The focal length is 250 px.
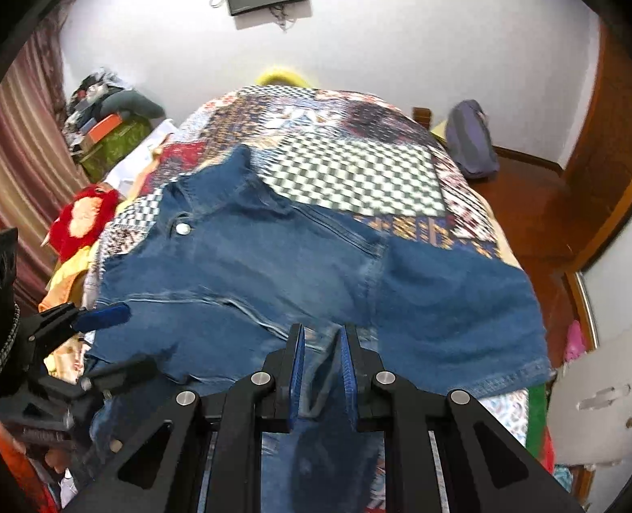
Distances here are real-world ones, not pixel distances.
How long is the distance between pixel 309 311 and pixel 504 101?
5.689 ft

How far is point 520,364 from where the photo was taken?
0.502ft

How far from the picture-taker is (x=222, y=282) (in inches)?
10.84

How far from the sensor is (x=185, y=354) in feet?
0.748

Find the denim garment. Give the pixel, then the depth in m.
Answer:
(278, 267), 0.277 m

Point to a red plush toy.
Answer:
(82,219)

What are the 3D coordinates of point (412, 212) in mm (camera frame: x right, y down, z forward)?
(129, -60, 313)

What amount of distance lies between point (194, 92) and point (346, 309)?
5.567 feet

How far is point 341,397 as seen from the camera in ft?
0.552

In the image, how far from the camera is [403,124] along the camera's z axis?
502 millimetres

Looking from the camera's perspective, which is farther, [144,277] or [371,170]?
[371,170]

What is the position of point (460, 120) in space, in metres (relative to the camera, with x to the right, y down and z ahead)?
(0.799, -0.769, 1.065)

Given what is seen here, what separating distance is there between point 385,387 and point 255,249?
9.72 inches

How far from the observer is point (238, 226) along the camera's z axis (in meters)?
0.309

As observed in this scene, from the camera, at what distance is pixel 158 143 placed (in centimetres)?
78.5

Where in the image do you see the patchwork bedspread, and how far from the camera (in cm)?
(359, 170), 37.8 cm

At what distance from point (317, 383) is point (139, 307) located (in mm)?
272

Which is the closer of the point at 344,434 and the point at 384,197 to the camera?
the point at 344,434

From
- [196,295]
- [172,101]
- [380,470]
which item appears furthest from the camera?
[172,101]

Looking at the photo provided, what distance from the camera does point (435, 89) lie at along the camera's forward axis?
1081 mm
